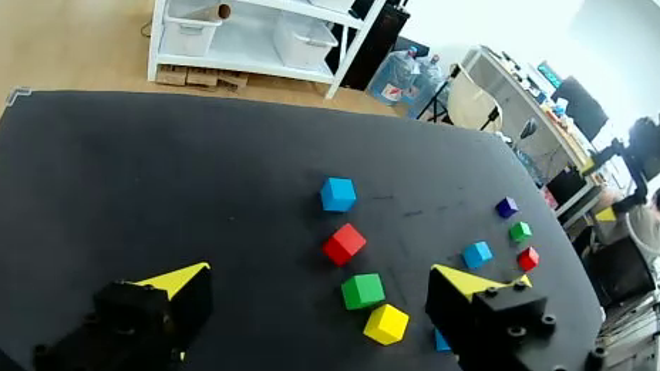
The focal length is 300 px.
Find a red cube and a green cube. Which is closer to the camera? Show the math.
Red cube: at (344, 242), depth ≈ 30.3 cm
Green cube: at (360, 289), depth ≈ 27.2 cm
Comparison: 27.2 < 30.3
Answer: green cube
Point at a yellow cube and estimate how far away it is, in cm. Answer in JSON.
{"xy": [386, 324], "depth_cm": 25.3}
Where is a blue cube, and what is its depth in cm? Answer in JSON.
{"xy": [339, 195], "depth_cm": 34.7}
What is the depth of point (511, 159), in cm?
75.3
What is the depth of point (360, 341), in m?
0.26
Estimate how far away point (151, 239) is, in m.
0.25
